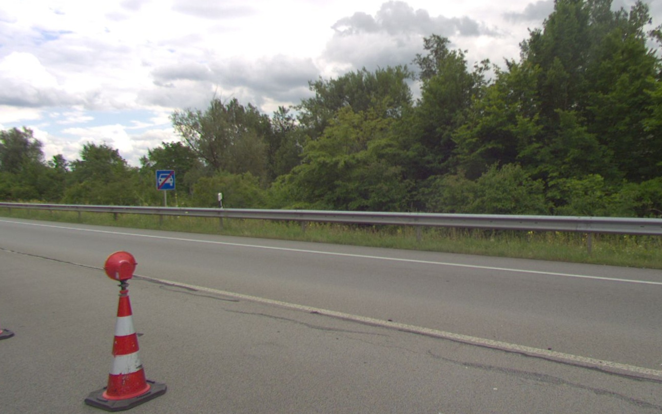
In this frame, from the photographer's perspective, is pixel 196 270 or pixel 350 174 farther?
pixel 350 174

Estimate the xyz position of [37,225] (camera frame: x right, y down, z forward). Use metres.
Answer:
(-13.48, 0.77, 25.23)

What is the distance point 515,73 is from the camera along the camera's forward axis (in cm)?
1635

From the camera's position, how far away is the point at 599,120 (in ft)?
56.9

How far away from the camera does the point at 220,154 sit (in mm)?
50131

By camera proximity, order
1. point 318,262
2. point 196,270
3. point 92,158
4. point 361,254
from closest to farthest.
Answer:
point 196,270
point 318,262
point 361,254
point 92,158

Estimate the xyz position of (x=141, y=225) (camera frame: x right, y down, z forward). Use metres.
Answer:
(-7.21, 0.65, 20.58)

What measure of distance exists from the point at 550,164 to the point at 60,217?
2353 cm

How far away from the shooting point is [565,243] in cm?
1154

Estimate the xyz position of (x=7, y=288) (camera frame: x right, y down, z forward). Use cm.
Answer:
(-499, 121, 858)

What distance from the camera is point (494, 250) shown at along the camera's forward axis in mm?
10561

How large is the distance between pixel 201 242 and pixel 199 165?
3102cm

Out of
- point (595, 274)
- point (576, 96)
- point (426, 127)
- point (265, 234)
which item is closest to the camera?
point (595, 274)

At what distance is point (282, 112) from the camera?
7821cm

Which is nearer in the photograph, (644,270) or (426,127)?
(644,270)

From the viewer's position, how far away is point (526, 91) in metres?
16.4

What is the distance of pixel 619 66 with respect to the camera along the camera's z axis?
50.8ft

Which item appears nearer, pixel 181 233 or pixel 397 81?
pixel 181 233

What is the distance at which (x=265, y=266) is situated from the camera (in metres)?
9.83

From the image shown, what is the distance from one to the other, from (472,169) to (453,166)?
77cm

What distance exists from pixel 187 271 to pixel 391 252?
420 centimetres

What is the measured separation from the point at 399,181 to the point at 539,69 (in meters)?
7.26

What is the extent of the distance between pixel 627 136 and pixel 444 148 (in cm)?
833
